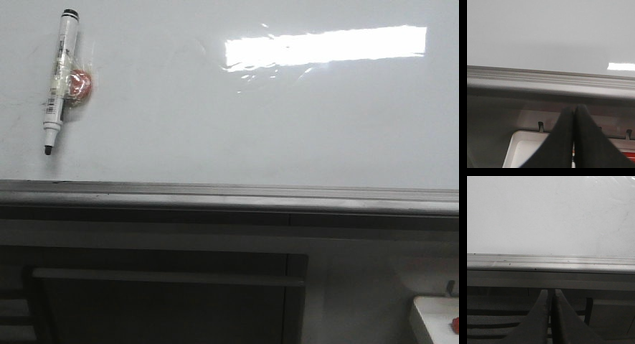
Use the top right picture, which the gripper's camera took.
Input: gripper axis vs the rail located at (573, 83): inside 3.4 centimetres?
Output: Yep.
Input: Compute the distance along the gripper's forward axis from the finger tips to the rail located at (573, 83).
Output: 8.1 centimetres.
